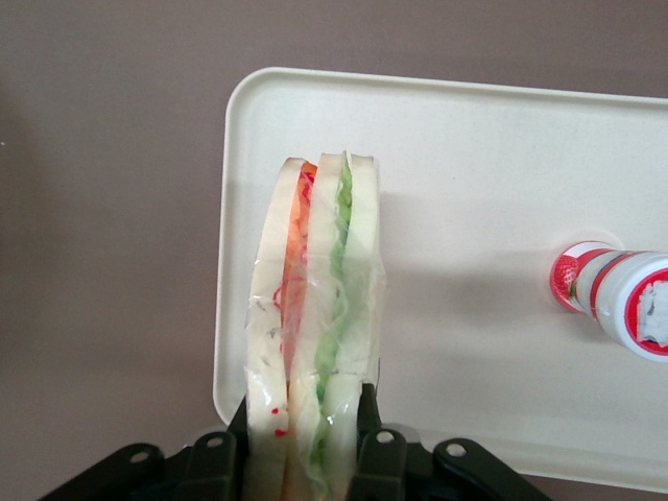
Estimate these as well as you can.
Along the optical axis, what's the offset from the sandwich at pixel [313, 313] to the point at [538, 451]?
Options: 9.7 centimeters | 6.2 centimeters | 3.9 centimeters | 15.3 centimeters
15.3 centimeters
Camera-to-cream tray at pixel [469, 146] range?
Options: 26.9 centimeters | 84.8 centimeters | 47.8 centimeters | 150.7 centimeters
26.9 centimeters
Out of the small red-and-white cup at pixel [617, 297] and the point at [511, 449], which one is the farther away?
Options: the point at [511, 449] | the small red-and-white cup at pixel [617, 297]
the point at [511, 449]
